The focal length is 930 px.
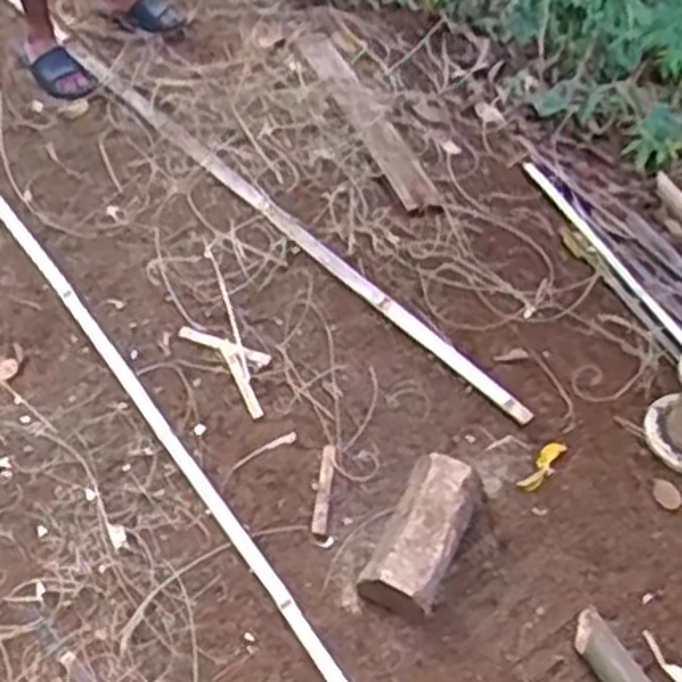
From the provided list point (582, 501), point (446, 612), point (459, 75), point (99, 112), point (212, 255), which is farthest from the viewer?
point (459, 75)

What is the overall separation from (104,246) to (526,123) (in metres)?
1.15

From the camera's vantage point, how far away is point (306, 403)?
1872 mm

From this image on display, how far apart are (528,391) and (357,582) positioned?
0.57 m

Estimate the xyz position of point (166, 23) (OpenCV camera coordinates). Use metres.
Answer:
(-0.474, -0.841, 2.668)

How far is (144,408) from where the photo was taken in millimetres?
1838

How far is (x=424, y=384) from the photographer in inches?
75.77

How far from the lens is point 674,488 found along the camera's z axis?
174.1cm

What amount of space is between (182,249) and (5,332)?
0.43 meters

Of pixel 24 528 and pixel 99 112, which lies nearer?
pixel 24 528

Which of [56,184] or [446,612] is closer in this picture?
[446,612]

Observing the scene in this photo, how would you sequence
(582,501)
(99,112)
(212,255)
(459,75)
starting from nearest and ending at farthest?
(582,501) < (212,255) < (99,112) < (459,75)

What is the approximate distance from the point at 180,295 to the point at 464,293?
2.035 ft

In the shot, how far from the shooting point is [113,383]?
1876mm

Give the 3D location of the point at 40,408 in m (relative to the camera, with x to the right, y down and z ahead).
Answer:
(-0.598, 0.137, 1.835)

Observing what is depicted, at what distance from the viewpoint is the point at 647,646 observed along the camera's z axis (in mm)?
1525

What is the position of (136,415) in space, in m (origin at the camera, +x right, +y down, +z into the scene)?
(-0.407, 0.149, 1.830)

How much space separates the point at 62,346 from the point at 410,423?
0.73 meters

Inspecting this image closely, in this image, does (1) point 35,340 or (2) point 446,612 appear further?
(1) point 35,340

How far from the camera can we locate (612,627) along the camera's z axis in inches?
61.96

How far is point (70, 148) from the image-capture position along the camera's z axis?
2347 mm

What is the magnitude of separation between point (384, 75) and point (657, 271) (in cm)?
95.0

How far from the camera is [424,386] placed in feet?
6.30
